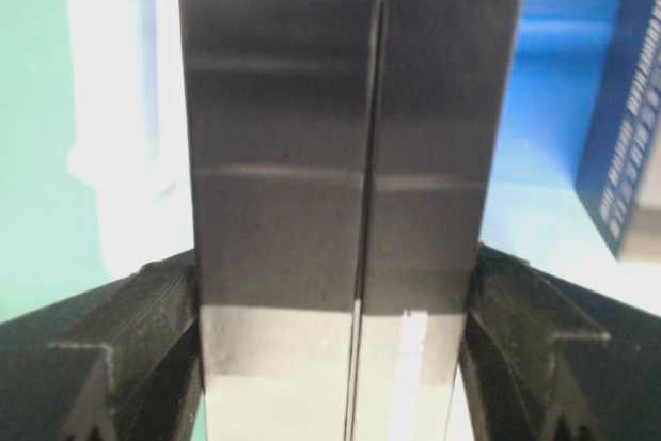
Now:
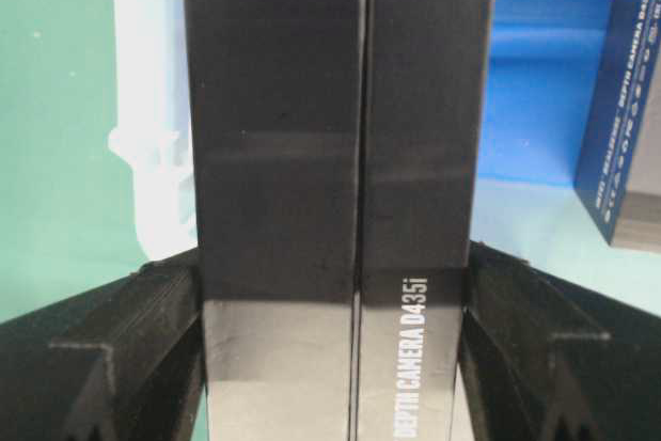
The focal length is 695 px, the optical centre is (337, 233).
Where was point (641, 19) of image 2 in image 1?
[656, 17]
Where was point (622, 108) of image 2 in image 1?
[633, 113]
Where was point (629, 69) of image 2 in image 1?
[641, 71]
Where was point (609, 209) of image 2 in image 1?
[615, 219]
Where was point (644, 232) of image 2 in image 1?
[656, 249]
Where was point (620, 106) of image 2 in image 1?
[631, 110]
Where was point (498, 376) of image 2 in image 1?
on the gripper
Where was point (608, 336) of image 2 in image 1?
on the gripper
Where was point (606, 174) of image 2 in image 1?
[612, 182]
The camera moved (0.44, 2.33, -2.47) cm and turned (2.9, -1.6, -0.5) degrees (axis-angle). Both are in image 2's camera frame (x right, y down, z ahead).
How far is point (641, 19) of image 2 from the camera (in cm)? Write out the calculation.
In image 1: (656, 17)
Lens distortion: small
Corrected for the turn = (656, 17) rotated by (-2.9, 1.6, 0.5) degrees = (677, 55)
Disparity in x = 677 − 641 = 36 px
Pixels from centre = 677 − 337 = 340 px
Depth = (focal length × move right − pixels from centre × move ahead) / disparity = (695 × 0.44 − 340 × (-2.47)) / 36 = (305.8 − (-839.8)) / 36 = 1145.6 / 36 = 31.8 cm
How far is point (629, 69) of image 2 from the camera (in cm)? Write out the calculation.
In image 1: (641, 71)
Lens distortion: small
Corrected for the turn = (641, 71) rotated by (-2.9, 1.6, 0.5) degrees = (662, 109)
Disparity in y = 109 − 69 = 40 px
Pixels from centre = 109 − 233 = -124 px
Depth = (focal length × move down − pixels from centre × move ahead) / disparity = (695 × 2.33 − (-124) × (-2.47)) / 40 = (1619.35 − 306.28) / 40 = 1313.07 / 40 = 32.8 cm
